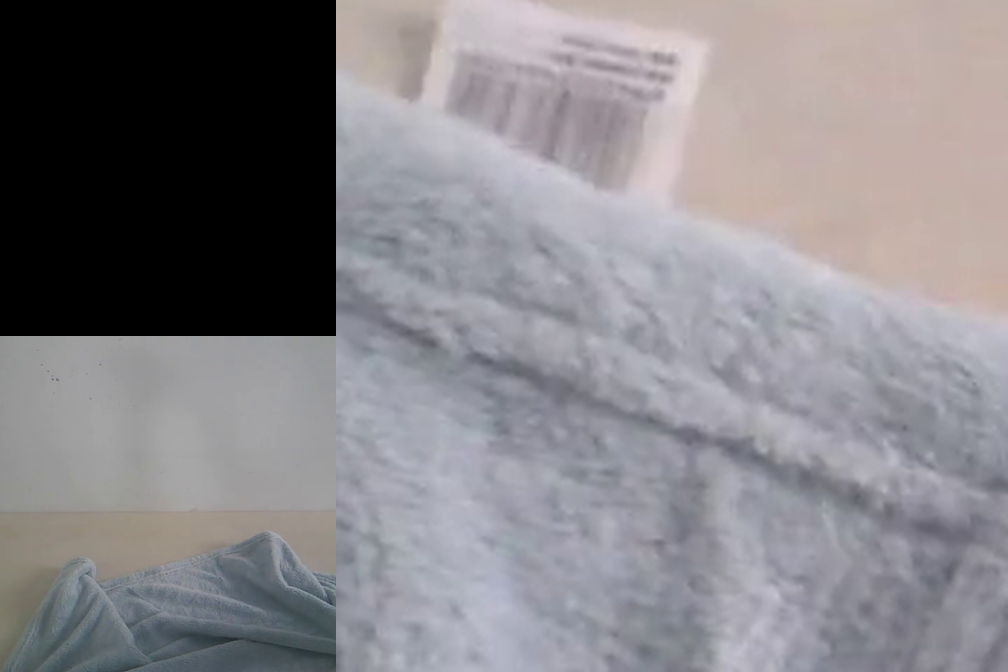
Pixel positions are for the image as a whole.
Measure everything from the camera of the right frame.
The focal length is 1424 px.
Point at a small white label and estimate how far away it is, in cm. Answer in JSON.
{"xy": [568, 82], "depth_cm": 16.0}
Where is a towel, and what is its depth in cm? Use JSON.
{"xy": [375, 638], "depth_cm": 13.6}
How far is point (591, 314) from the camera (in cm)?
14.2
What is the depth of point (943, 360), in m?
0.139
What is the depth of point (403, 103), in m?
0.149
